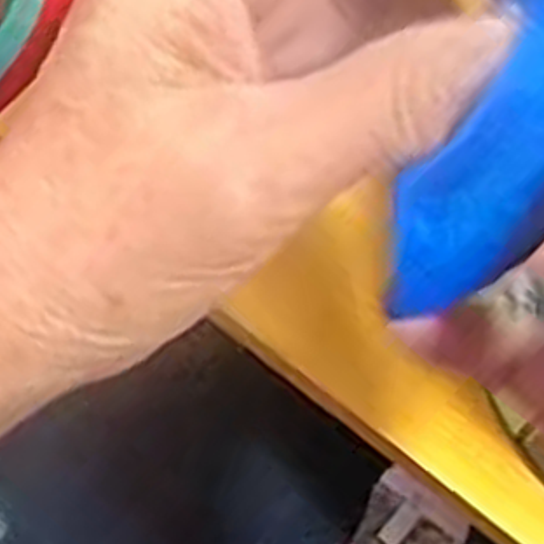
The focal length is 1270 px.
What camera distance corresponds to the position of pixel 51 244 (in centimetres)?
22.5

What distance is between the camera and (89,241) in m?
0.224

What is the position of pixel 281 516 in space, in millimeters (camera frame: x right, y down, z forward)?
(4, 100, 512)

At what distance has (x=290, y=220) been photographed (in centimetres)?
22.7

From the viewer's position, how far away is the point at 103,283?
226 millimetres

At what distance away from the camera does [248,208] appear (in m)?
0.222

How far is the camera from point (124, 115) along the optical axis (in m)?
0.221

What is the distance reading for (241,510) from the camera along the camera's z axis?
50.6 cm

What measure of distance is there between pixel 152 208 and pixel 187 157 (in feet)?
0.035

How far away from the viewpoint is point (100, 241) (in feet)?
0.733

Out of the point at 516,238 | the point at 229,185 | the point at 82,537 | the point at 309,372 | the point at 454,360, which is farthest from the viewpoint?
the point at 82,537

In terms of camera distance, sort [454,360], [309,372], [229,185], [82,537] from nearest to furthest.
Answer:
[229,185] < [454,360] < [309,372] < [82,537]

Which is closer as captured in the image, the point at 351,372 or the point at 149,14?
the point at 149,14

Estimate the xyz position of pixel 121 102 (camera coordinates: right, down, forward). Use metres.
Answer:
(-0.026, -0.029, 0.221)

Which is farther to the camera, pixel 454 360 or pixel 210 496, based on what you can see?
pixel 210 496

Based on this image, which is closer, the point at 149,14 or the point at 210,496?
the point at 149,14

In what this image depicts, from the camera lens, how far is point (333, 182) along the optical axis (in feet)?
0.746

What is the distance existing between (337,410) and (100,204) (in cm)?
19.1

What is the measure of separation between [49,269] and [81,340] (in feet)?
0.051

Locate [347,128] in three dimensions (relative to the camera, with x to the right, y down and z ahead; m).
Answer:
(0.013, -0.025, 0.224)

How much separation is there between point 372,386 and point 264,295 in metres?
0.048

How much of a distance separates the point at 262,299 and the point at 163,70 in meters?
0.169
